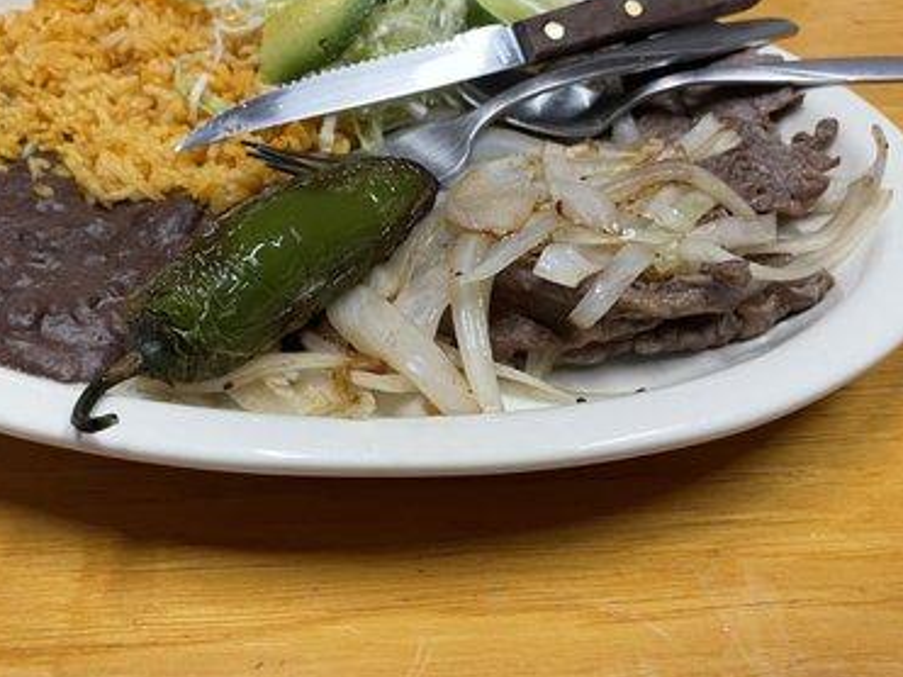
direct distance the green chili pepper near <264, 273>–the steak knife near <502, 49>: 11.6 cm
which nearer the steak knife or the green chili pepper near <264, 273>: The green chili pepper
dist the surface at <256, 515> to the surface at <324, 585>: 2.3 cm
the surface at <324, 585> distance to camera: 37.8 cm
